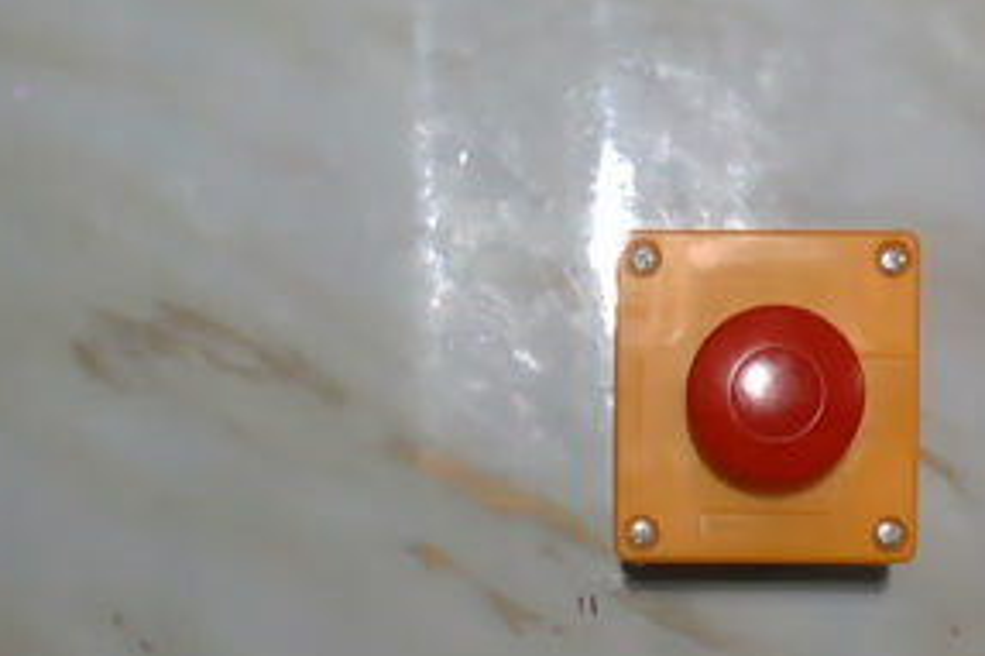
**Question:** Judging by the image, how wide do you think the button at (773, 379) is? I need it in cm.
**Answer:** 3.9 cm.

